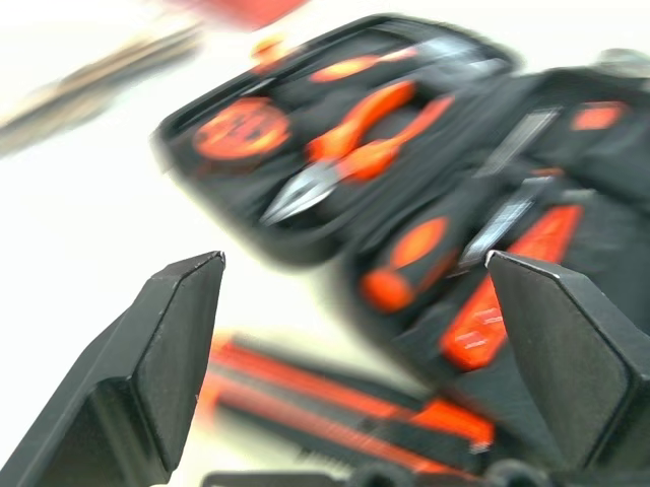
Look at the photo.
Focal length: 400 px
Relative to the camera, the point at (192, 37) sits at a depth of 35 centimetres.
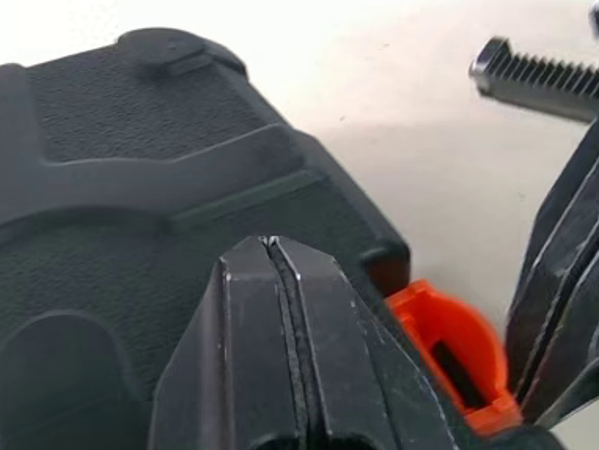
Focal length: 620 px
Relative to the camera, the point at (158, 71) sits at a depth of 16 centimetres.
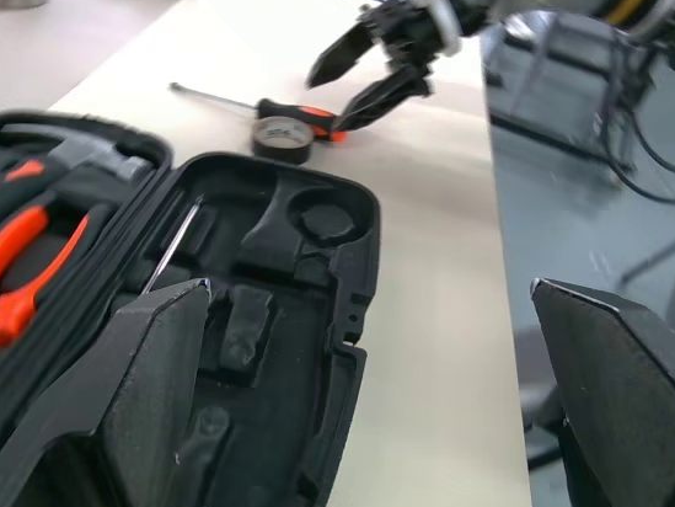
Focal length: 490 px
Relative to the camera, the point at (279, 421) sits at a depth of 23 centimetres.
